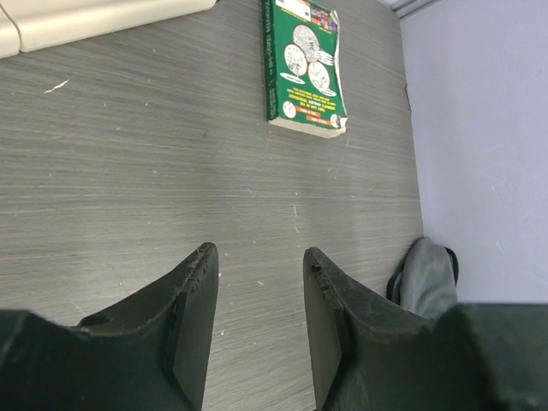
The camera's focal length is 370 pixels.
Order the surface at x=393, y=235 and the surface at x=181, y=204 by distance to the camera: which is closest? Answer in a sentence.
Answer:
Pretty sure it's the surface at x=181, y=204.
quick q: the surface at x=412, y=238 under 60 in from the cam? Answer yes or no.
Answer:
Yes.
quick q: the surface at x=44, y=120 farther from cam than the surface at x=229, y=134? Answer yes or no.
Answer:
No.
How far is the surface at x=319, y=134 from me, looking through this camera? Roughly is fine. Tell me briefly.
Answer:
22 in or so.
